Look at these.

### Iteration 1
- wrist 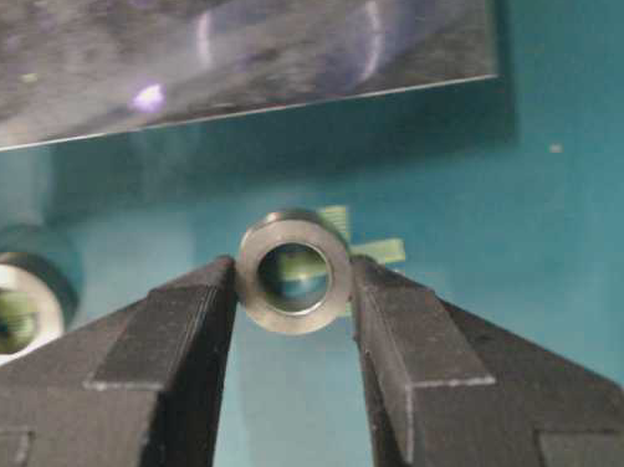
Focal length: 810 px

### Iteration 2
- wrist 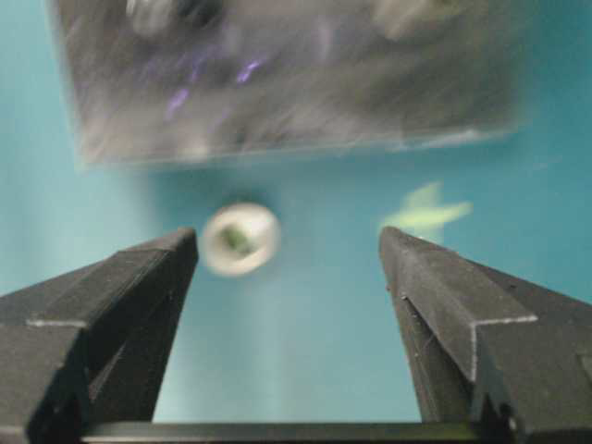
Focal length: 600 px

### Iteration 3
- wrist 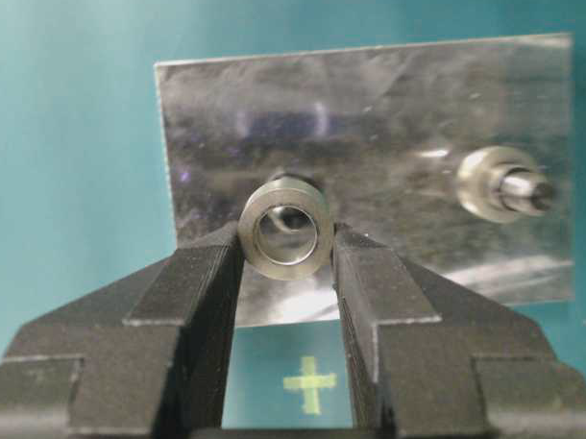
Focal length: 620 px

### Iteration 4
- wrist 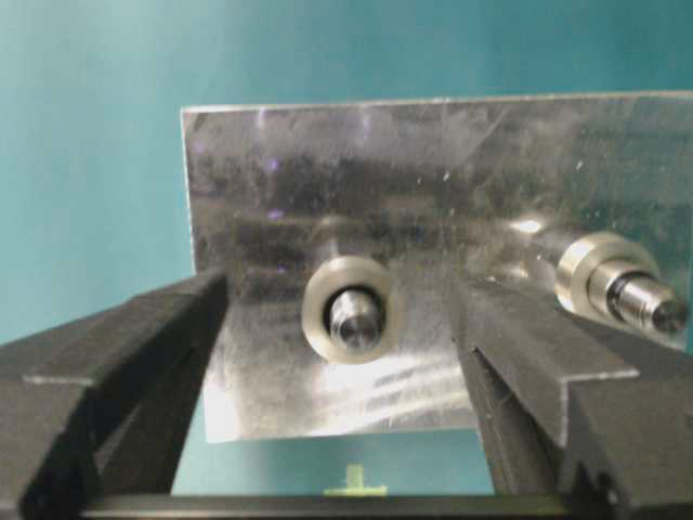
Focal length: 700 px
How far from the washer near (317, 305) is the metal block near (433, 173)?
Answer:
54 mm
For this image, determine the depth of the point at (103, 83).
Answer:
216 mm
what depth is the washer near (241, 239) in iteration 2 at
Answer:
227 mm
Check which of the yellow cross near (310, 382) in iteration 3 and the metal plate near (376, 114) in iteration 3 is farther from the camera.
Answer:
The yellow cross
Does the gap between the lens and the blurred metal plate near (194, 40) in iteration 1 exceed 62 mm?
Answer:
Yes
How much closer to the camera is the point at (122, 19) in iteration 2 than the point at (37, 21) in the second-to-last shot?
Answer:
62 mm
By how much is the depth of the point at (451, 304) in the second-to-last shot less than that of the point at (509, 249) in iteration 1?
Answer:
80 mm
